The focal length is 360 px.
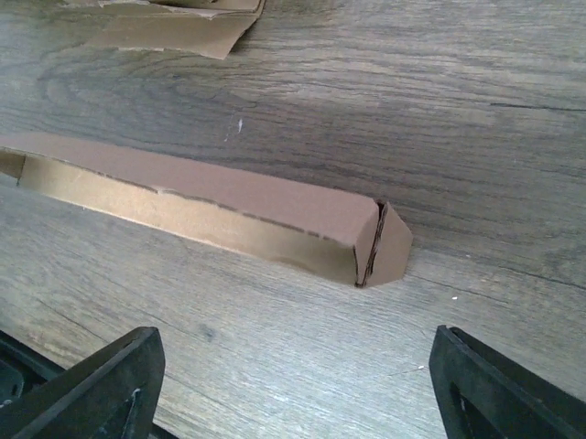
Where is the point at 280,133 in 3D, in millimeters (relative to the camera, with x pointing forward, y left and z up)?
(289, 9, 69)

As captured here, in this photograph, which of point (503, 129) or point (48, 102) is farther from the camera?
point (48, 102)

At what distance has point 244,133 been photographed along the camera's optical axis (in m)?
0.30

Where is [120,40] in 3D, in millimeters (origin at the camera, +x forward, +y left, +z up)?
(334, 161, 169)

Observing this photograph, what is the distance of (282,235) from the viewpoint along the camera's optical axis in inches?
4.45

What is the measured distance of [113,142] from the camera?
35.9 centimetres

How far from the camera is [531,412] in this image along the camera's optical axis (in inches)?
2.39

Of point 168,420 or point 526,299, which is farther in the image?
point 168,420

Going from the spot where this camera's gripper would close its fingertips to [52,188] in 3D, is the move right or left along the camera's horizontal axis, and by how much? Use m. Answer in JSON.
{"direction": "left", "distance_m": 0.124}

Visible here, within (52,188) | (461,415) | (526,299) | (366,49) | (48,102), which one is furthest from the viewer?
(48,102)

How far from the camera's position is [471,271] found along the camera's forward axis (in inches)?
8.79

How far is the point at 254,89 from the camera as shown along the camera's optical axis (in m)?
0.30

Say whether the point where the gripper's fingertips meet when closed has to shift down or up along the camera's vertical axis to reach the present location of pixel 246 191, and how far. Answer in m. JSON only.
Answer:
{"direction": "up", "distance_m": 0.045}

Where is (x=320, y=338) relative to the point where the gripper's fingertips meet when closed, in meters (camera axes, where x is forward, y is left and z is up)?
(0.158, -0.019, -0.050)

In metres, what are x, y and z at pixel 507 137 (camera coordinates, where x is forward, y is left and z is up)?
(0.226, -0.138, 0.052)

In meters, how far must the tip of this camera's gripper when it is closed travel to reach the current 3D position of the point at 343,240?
0.03

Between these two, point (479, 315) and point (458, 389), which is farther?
point (479, 315)

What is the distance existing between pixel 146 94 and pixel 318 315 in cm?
26.9

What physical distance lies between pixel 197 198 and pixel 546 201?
0.676 ft

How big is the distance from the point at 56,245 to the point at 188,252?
0.559 feet

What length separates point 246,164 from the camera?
0.30m

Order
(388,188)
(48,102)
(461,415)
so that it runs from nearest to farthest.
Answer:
1. (461,415)
2. (388,188)
3. (48,102)

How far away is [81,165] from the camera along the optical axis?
16.1 cm

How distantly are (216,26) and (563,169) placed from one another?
28.0 cm

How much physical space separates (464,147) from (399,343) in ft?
0.45

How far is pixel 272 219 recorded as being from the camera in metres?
0.11

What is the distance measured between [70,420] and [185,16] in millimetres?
336
